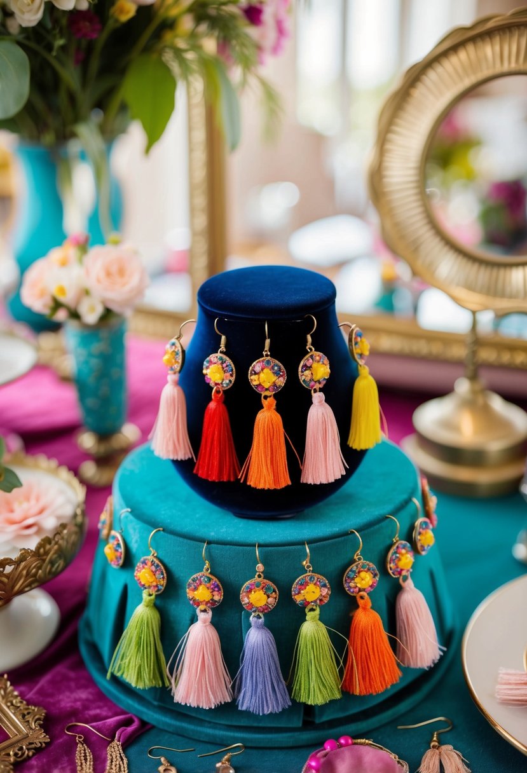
Of the green tassel earring near (x=143, y=632) and the navy blue velvet display stand near (x=292, y=400), the object with the longer maximum extent is the navy blue velvet display stand.
Along the camera's viewing axis, the pink flower bouquet near (x=85, y=281) is 81 centimeters out.
The navy blue velvet display stand near (x=292, y=400) has a width of 9 centimeters.
From where the picture was taken, the green tassel earring near (x=143, y=632) is about 66 centimeters away.
Between the green tassel earring near (x=143, y=632) and the pink flower bouquet near (x=85, y=281), the distance is 25 centimeters.
